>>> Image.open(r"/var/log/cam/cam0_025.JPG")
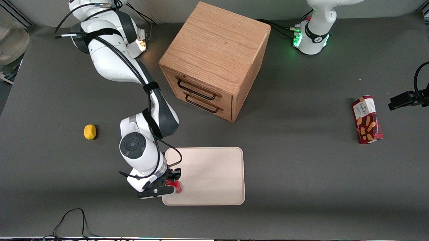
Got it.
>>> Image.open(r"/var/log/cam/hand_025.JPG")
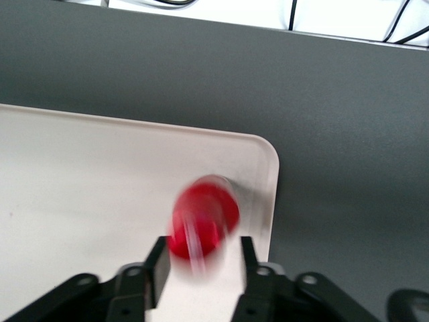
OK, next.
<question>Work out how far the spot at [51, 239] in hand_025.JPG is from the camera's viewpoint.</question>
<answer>30.2 centimeters.</answer>
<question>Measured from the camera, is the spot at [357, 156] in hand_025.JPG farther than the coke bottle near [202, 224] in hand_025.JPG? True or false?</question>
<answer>True.</answer>
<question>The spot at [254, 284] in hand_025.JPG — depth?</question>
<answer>9.8 centimeters.</answer>
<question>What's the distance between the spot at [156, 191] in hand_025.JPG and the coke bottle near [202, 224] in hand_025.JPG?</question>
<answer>18.4 centimeters.</answer>
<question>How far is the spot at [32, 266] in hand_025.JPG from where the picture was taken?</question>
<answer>30.1 centimeters.</answer>
